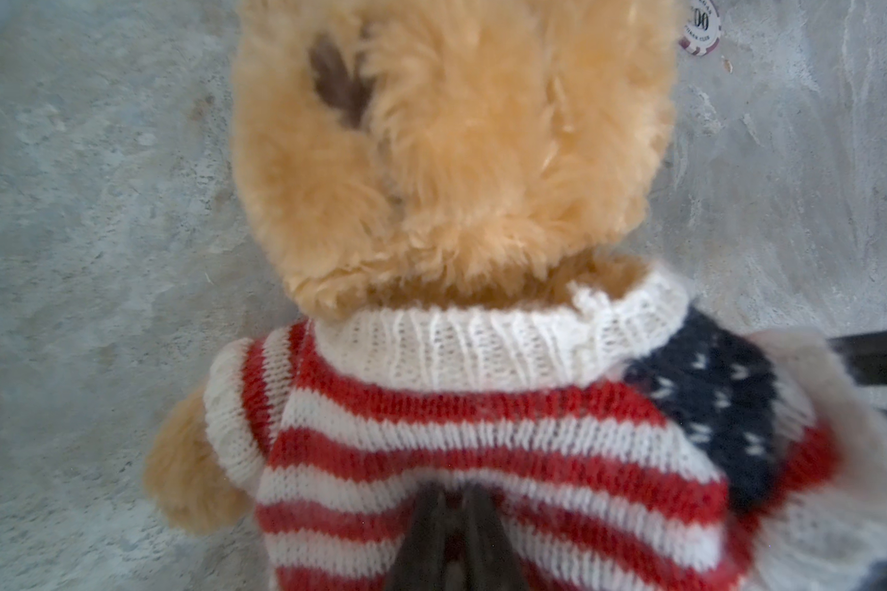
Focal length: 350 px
1. Sweeping a sheet leftward across the whole view, which ends up covered last: the poker chip at x=700, y=39 or the teddy bear at x=454, y=113?
the teddy bear
2. Should I tell a person facing the camera to turn to their right from the poker chip at x=700, y=39 to find the teddy bear at x=454, y=113?
yes
